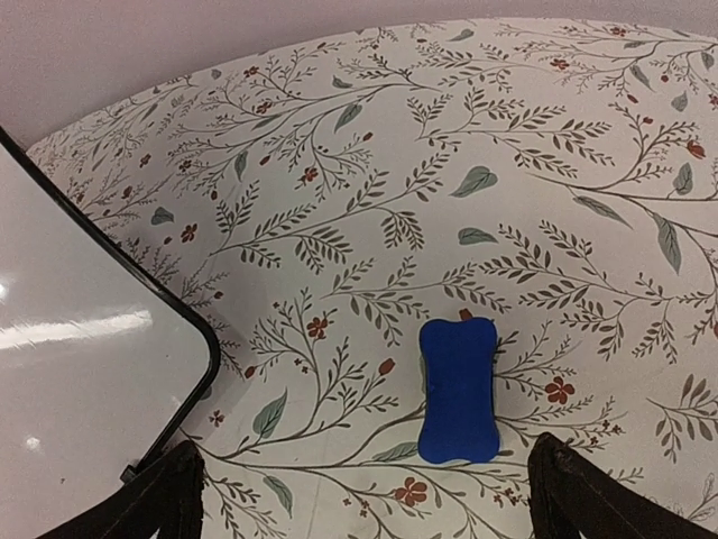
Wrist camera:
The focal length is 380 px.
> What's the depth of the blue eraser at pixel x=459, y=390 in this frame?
165 millimetres.
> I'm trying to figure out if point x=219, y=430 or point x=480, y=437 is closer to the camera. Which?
Point x=480, y=437.
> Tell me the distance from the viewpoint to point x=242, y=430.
206 millimetres.
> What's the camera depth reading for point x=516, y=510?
150 millimetres.
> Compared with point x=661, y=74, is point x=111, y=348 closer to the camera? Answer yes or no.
Yes.
